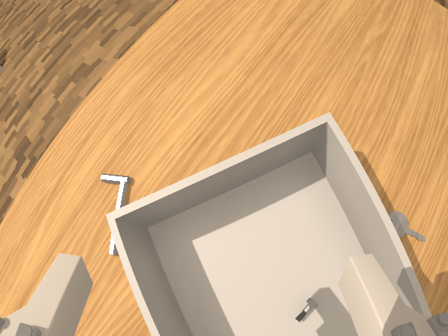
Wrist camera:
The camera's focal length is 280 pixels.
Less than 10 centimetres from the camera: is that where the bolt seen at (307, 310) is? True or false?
false

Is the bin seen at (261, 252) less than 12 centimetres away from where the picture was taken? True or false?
false

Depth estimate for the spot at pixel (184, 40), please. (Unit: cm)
approximately 33.3 centimetres

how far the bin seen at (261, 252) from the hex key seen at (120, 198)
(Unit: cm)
approximately 14.8 centimetres

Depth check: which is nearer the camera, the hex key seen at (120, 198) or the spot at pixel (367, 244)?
the spot at pixel (367, 244)

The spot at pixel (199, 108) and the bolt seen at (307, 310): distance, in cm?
approximately 22.9 centimetres

